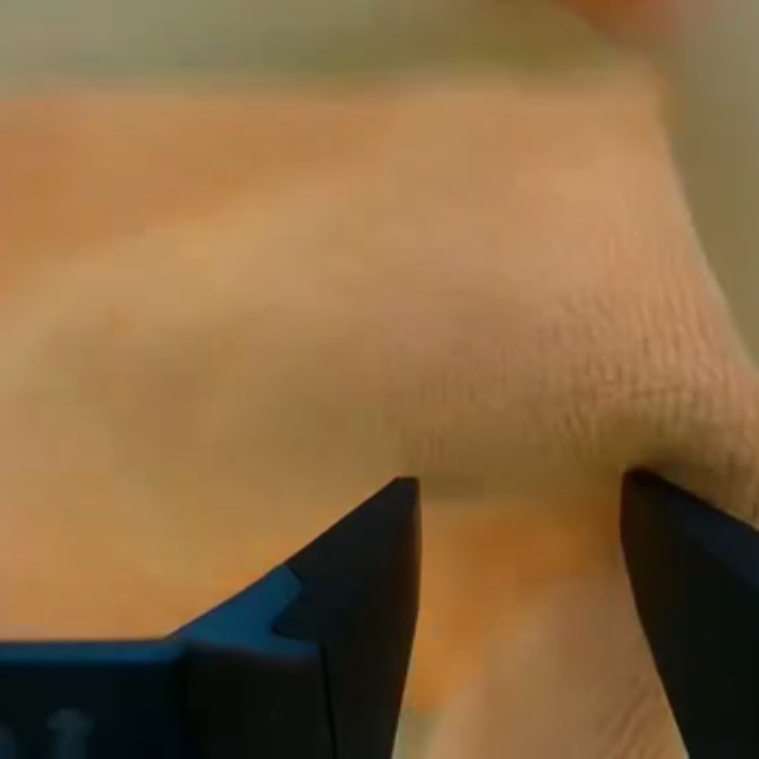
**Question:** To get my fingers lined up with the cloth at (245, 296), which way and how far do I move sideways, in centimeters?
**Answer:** left: 5.5cm

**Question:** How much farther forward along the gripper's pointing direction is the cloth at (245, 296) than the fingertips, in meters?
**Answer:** 0.045m

